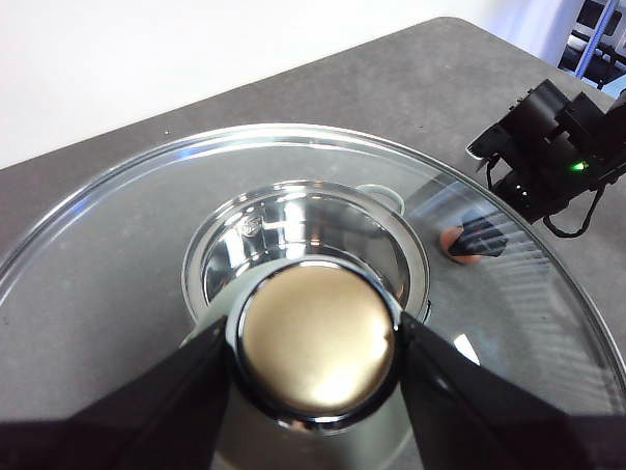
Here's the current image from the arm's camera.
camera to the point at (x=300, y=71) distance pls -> 94.3 cm
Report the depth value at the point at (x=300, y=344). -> 10.7 cm
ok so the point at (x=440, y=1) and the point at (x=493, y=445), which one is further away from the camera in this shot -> the point at (x=440, y=1)
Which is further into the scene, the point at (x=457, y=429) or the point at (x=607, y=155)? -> the point at (x=607, y=155)
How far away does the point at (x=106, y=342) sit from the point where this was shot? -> 54.7 cm
